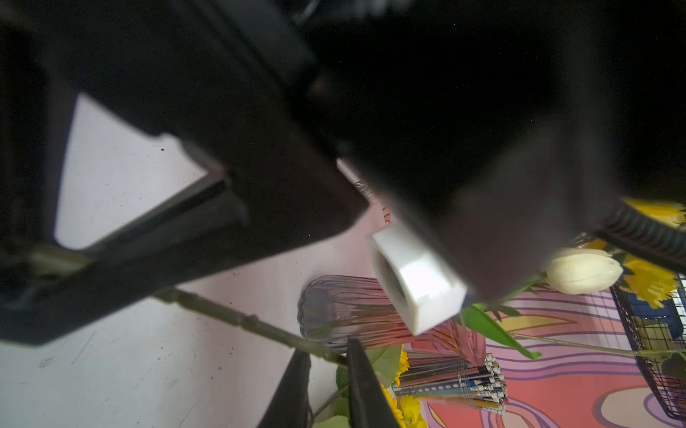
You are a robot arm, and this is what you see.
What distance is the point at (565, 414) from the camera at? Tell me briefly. Maybe 0.466 m.
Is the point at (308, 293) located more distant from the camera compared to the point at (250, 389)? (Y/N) Y
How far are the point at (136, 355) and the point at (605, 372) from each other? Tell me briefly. Around 0.725 m, point to point.
